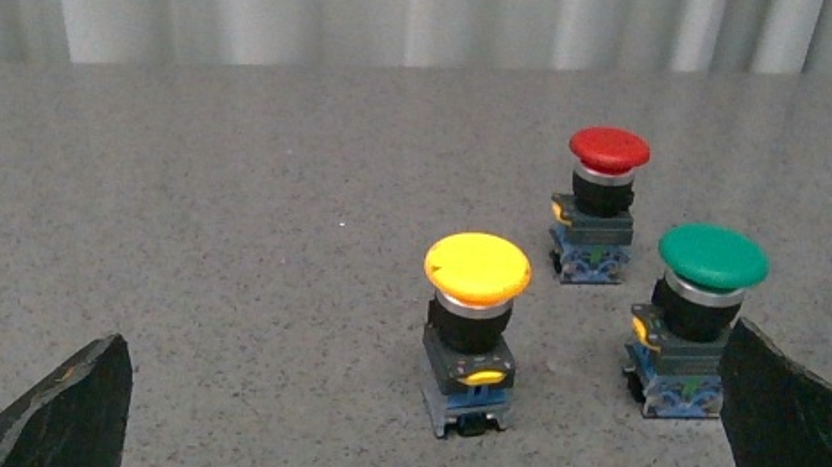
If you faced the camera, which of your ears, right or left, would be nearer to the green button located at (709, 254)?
Left
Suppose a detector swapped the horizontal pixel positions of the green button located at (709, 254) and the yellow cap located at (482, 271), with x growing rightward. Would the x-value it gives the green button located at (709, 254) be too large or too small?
Too small
